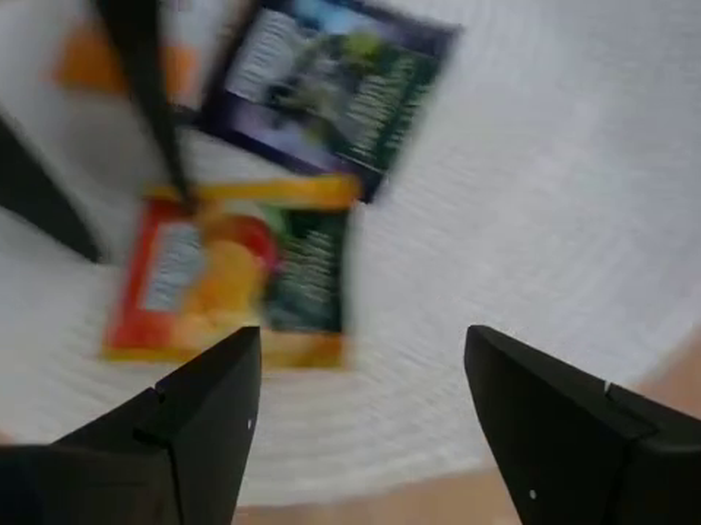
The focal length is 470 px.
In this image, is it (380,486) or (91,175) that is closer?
(380,486)

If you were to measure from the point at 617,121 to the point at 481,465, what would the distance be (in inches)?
4.62

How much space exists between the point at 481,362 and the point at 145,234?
12.4 centimetres

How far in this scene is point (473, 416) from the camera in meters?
0.143

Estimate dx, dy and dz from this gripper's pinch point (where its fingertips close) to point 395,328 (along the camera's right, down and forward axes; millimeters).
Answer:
(9, 2, 40)

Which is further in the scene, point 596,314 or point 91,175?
point 91,175

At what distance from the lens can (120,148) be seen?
0.171 meters

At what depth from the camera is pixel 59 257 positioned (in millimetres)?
165

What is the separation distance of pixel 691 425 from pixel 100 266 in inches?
6.65

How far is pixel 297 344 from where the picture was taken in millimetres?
151

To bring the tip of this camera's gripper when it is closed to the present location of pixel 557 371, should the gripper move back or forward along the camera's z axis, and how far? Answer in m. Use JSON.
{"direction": "back", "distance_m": 0.029}

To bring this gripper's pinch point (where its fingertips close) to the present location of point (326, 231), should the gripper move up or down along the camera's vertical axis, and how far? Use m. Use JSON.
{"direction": "up", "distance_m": 0.030}

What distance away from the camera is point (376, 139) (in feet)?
0.532

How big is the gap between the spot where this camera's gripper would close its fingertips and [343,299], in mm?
45

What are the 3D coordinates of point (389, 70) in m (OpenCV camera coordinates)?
(0.013, -0.068, 0.167)

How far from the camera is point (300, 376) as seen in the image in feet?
0.491

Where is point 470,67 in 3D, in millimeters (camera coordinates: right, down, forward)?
(41, -67, 165)

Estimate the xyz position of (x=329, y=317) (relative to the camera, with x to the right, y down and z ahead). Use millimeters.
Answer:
(-7, 18, 152)

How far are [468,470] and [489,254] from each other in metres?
0.066

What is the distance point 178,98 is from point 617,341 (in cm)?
16.9

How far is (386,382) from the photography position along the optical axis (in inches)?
5.79

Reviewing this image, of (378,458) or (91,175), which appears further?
(91,175)

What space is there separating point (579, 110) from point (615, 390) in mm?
115

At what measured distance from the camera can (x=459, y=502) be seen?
0.140m

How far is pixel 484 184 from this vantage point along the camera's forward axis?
0.513ft
